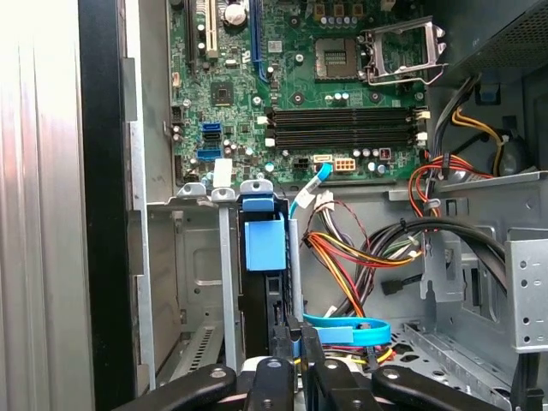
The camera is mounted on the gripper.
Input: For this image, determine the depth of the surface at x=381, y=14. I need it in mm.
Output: 324 mm
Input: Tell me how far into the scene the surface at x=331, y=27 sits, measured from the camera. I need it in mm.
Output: 322 mm
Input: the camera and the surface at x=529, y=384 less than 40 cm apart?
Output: yes
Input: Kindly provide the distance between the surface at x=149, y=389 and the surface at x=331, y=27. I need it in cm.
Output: 32.8 cm
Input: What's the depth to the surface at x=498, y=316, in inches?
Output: 9.5 in
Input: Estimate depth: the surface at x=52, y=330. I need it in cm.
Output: 32.8 cm
